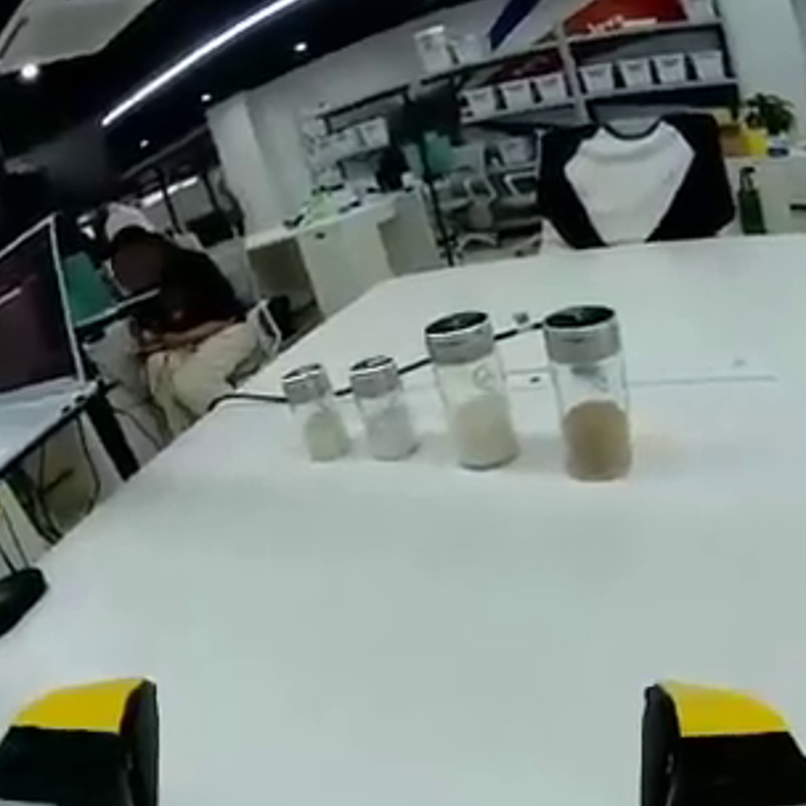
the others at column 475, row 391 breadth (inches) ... 2
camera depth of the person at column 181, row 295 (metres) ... 2.16
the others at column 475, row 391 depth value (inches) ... 17
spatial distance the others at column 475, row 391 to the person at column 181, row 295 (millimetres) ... 2054
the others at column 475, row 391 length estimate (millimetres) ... 131
